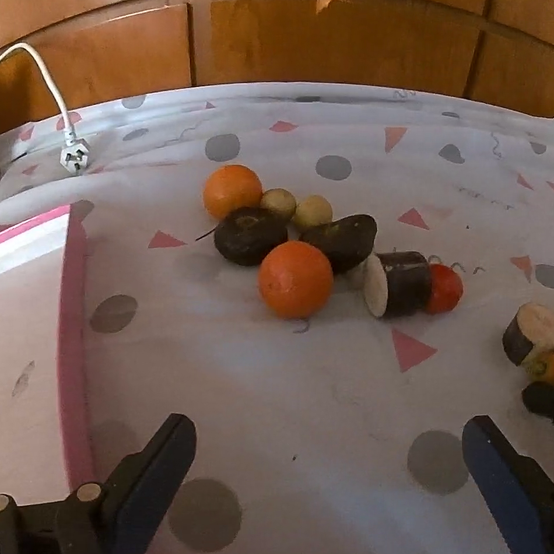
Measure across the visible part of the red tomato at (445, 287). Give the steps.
True size ≈ 2.7 cm
Edge pixels: (443, 313), (447, 266)
Size in pixels = √((447 - 443)² + (313 - 266)²) = 47 px
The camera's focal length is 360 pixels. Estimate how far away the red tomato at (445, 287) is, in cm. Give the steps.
Distance from the camera = focal length · true size / size in pixels = 360 · 2.7 / 47 = 20.7 cm
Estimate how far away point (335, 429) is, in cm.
15.2
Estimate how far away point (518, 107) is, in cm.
45.6
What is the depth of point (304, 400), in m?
0.159
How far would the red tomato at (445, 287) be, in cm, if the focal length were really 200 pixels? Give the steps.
Distance from the camera = focal length · true size / size in pixels = 200 · 2.7 / 47 = 11.5 cm
